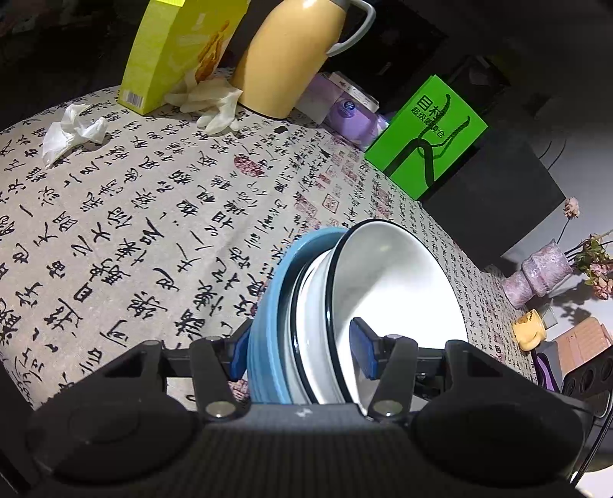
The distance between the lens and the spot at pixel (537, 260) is 26.7 in.
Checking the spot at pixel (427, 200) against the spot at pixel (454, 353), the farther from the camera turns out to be the spot at pixel (427, 200).
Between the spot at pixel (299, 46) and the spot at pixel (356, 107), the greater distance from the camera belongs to the spot at pixel (356, 107).
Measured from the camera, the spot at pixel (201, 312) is 8.1 in away.
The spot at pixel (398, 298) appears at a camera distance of 7.2 in.
